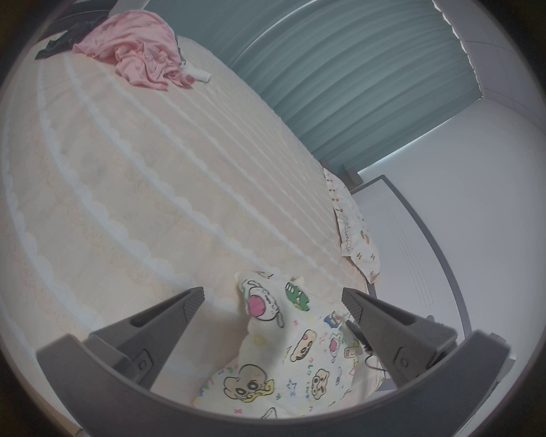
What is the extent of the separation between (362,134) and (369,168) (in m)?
0.375

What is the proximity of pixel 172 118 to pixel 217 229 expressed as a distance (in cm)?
22.6

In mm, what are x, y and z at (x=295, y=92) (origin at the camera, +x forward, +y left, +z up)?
(1055, -209, 1122)

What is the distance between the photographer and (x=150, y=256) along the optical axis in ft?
0.373

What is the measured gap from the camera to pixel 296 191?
46.4 centimetres

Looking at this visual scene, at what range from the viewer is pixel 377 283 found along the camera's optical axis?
681 millimetres

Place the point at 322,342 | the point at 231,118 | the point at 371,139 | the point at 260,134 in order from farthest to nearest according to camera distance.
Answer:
1. the point at 371,139
2. the point at 260,134
3. the point at 231,118
4. the point at 322,342

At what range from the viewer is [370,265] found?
63.1 cm

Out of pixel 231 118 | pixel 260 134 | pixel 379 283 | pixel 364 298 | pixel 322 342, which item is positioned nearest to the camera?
pixel 364 298

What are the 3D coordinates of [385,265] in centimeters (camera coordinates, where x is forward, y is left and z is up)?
(70.7, -66.6, -27.1)

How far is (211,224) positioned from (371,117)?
5.516 feet

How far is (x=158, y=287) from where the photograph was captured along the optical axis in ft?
0.347

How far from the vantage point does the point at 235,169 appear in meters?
0.277

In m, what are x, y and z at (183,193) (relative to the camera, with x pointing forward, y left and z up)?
(0.172, 0.115, 0.033)

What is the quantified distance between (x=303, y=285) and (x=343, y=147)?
1541 millimetres

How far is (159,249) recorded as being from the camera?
12.3 cm

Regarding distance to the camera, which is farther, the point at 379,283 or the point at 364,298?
the point at 379,283

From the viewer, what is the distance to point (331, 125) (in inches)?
47.96

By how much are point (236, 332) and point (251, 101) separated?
35.56 inches

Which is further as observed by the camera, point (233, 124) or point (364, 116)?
point (364, 116)

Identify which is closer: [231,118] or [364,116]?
[231,118]

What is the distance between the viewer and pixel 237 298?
163 mm

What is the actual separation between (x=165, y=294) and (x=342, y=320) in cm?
31.0
